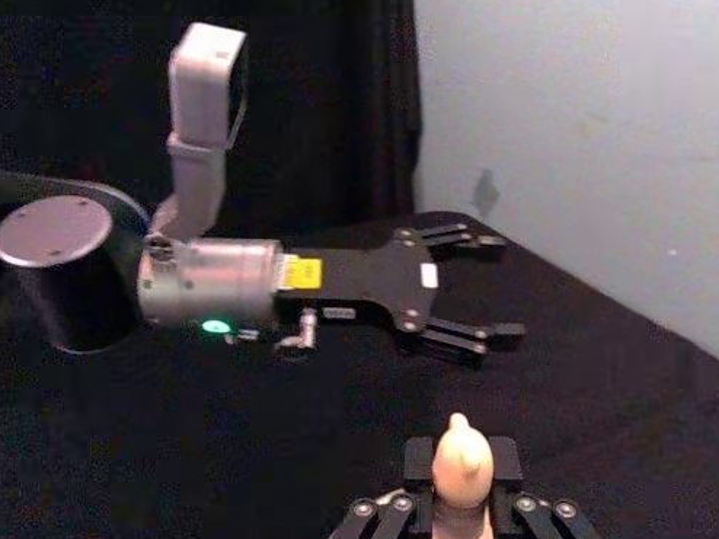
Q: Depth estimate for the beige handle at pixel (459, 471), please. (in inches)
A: 5.5 in
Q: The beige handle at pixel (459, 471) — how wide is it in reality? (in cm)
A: 1.5 cm
